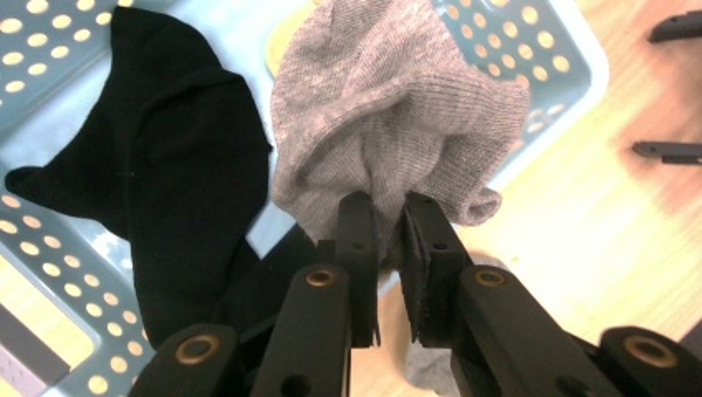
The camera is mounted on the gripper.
the black sock located at (156,166) camera depth - 20.9 centimeters.
pixel (593,52) distance from lens - 17.4 centimeters.
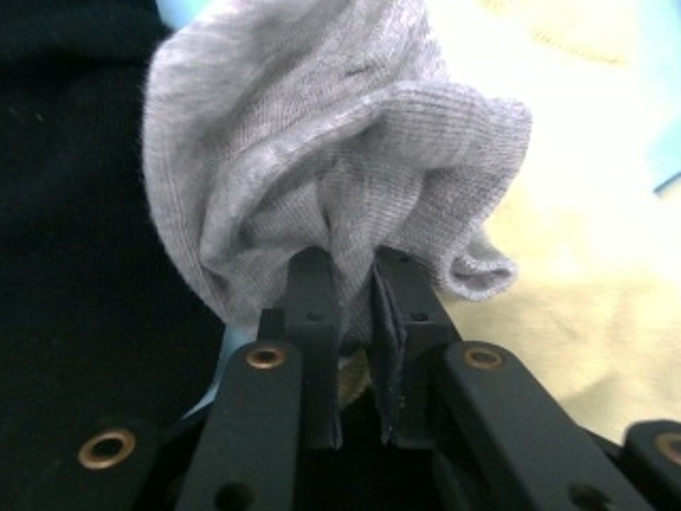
the pale yellow cloth located at (588,297) camera depth - 10.0 centimeters.
pixel (669,67) distance from lens - 13.9 centimeters.
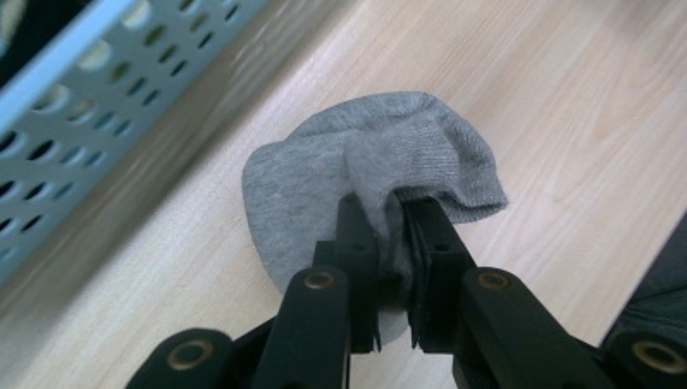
the wooden table located at (555,104) camera depth - 19.7 centimeters.
pixel (33,169) distance from lens - 10.8 centimeters.
